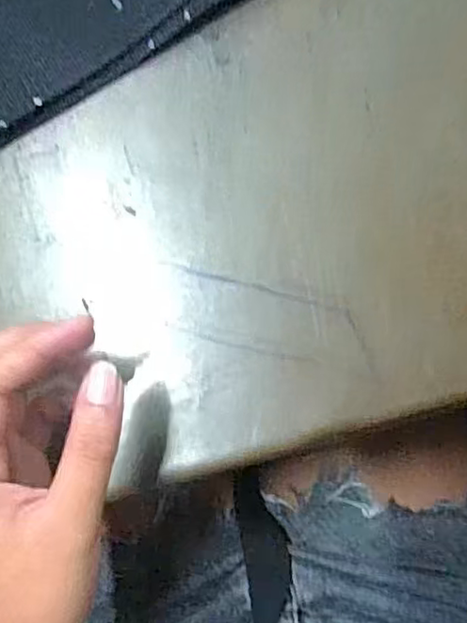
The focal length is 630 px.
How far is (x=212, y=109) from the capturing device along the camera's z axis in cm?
30.8

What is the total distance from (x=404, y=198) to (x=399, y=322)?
0.190ft

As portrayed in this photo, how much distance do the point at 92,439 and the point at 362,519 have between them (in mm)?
266

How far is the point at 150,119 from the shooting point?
0.307 meters

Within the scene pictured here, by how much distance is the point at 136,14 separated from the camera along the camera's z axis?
30.6 cm

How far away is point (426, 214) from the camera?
30.2 centimetres

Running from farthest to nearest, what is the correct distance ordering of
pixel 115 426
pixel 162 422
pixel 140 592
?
1. pixel 140 592
2. pixel 162 422
3. pixel 115 426

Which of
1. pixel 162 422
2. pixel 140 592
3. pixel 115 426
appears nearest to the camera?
pixel 115 426

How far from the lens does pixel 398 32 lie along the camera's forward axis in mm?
312

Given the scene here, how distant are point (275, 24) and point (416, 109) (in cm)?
7.7

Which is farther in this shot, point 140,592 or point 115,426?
point 140,592

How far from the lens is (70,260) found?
0.297 meters

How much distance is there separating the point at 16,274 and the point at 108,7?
0.428 ft

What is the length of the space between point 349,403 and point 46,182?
0.175 m

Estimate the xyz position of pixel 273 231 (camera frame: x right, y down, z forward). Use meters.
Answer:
(0.018, -0.036, 0.300)

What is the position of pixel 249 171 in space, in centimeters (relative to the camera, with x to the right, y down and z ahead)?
(0.6, -6.3, 30.4)

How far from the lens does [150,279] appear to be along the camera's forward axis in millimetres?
296

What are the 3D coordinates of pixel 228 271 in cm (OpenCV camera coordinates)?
(-0.3, -1.7, 29.7)

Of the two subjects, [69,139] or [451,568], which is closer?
[69,139]

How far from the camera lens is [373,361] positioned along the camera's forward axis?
11.43 inches

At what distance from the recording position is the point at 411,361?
0.949ft

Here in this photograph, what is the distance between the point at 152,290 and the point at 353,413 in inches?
4.29
